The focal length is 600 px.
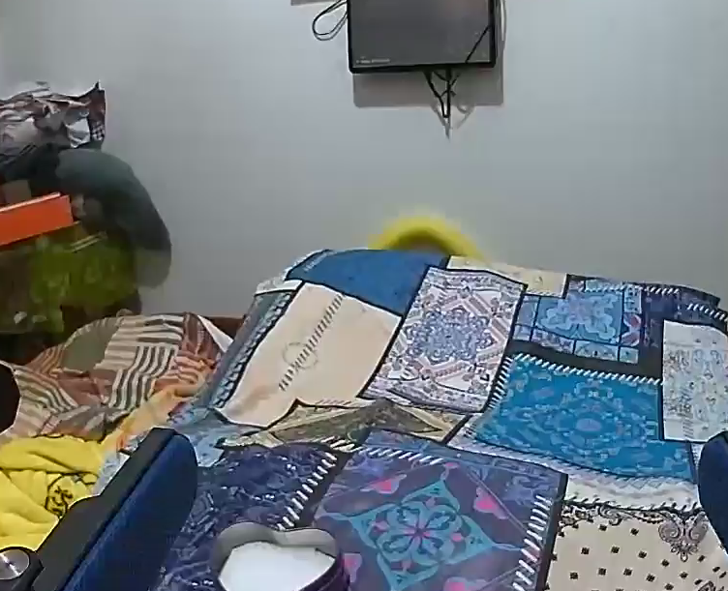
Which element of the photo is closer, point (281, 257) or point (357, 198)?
point (357, 198)

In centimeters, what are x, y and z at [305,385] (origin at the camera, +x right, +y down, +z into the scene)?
(-8.0, 12.1, 80.2)

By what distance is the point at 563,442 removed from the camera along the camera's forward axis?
64.1 cm

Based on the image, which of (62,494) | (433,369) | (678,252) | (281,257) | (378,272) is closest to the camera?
(62,494)

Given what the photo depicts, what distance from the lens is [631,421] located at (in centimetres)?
68.4

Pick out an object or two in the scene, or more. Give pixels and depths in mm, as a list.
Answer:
- quilt [587, 404]: 729 mm
- heart tin [286, 583]: 387 mm

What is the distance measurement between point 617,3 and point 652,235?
643 millimetres

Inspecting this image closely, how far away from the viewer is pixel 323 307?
91.4 cm

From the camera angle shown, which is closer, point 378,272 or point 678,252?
point 378,272

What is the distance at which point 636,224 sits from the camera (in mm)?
1505

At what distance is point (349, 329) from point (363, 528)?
1.466 ft

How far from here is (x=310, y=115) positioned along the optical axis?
5.471ft

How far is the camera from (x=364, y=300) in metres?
0.94

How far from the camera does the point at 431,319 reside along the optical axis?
91.1 cm

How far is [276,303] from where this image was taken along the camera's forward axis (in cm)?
91.6

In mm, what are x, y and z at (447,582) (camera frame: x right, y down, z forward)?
(57, 214, 406)

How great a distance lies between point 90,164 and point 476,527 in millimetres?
1631

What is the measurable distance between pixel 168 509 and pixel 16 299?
1846 millimetres
